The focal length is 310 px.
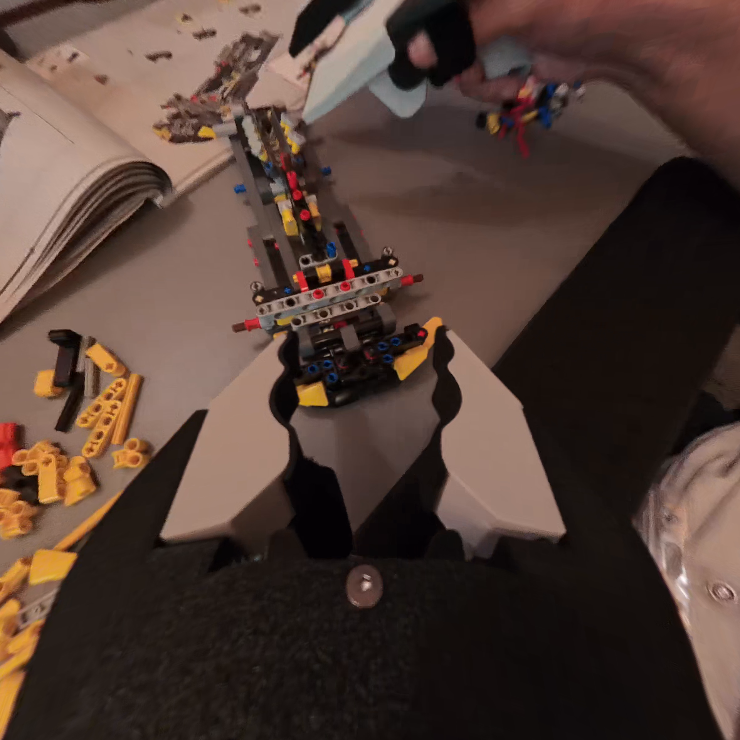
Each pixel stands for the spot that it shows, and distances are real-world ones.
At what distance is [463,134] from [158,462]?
12.69 inches

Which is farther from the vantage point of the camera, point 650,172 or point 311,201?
point 650,172

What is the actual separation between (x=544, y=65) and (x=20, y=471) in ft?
1.243

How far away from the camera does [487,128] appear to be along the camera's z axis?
0.886 feet

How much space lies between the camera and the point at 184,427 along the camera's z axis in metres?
0.086

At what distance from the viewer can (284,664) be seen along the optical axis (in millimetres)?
42

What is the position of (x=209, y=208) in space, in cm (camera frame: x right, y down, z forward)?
(-11.6, -11.6, 22.4)

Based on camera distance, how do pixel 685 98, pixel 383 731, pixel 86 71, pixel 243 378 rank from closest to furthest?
pixel 383 731 → pixel 243 378 → pixel 685 98 → pixel 86 71

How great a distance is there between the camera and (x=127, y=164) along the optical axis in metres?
0.188

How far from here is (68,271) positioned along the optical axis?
19.9 centimetres

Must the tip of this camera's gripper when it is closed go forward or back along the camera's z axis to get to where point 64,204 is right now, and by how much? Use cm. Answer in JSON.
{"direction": "forward", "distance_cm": 2.7}

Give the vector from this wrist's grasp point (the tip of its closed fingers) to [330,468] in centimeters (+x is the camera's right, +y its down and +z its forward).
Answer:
(-2.2, 6.9, 1.9)

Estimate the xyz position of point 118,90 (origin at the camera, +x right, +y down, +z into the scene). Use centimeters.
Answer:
(-20.1, -22.3, 24.8)

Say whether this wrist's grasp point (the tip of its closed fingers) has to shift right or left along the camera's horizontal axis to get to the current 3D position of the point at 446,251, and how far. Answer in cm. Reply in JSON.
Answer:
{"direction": "right", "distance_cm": 5.5}

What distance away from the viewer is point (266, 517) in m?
0.065

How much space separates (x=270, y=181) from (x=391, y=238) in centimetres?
9.1

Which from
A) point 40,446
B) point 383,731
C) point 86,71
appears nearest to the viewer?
point 383,731

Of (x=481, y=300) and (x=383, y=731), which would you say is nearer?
(x=383, y=731)

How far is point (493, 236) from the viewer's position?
232 mm

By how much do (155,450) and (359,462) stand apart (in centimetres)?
11.1

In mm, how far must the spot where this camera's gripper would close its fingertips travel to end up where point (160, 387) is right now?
127

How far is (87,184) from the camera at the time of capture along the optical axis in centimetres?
17.9

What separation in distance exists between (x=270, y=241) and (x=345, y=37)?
11.4 centimetres

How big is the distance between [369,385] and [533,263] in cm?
15.6

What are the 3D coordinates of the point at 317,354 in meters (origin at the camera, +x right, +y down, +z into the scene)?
(-0.029, -0.008, 0.171)

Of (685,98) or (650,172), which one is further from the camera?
(650,172)

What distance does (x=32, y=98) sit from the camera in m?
0.197
